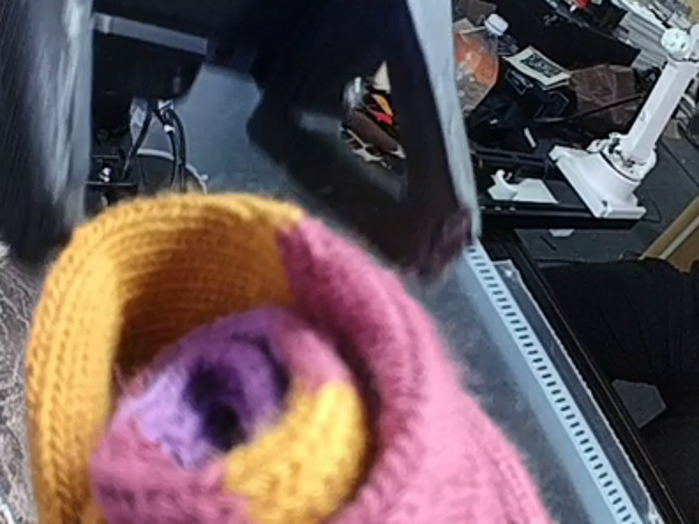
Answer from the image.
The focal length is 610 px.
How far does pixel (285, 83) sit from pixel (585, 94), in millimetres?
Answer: Estimated: 3402 mm.
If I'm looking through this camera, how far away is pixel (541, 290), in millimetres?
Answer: Depth: 763 mm.
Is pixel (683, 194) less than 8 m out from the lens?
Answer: Yes
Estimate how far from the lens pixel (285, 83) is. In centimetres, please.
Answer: Roughly 14.6 cm from the viewpoint.
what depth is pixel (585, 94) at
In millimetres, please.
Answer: Depth: 3144 mm.
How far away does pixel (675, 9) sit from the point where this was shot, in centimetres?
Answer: It's 459.8 cm away.
